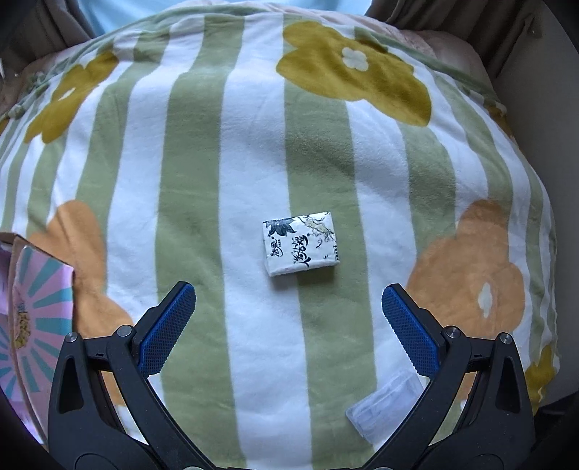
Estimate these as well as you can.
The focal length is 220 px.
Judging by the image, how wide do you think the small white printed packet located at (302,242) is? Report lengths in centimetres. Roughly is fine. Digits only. 7
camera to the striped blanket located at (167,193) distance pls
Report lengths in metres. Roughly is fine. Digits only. 0.21
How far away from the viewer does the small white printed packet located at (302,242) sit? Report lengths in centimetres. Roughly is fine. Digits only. 20
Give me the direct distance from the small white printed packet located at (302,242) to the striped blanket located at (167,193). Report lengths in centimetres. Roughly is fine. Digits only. 15
